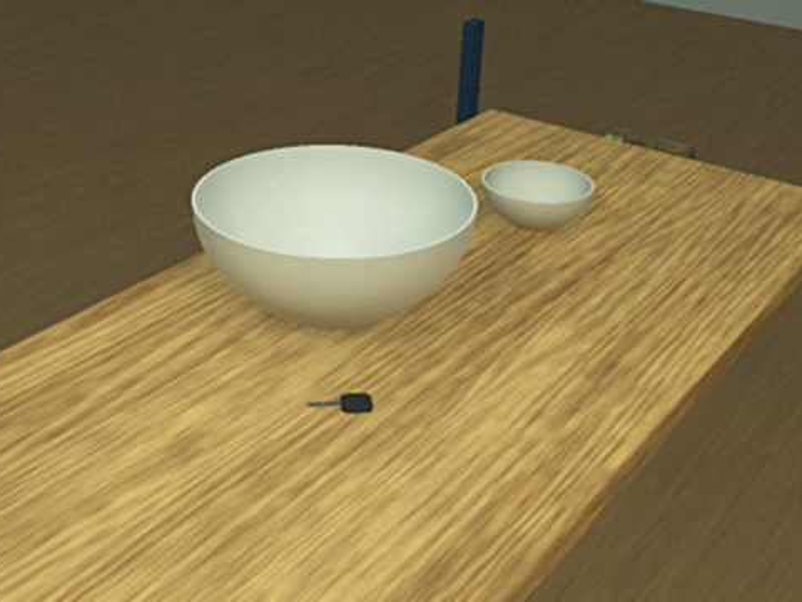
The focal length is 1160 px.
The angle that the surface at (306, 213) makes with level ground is 52°.
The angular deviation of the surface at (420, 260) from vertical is 5°.
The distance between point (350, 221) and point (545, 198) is 265 mm.
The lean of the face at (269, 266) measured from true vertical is 7°.
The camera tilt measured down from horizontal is 28°.
